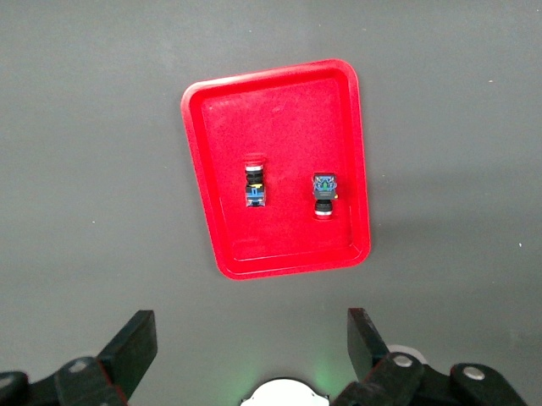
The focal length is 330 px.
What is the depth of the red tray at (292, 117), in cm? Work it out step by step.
Real span ≈ 33.2 cm
Edge pixels: (265, 71), (298, 272)
Span in the image = √((298 - 265)² + (272 - 71)²) = 204 px
Depth = focal length · real span / span in the image = 330 · 33.2 / 204 = 53.7 cm
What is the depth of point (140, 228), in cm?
58.4
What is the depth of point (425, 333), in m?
0.636
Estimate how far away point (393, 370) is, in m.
0.100
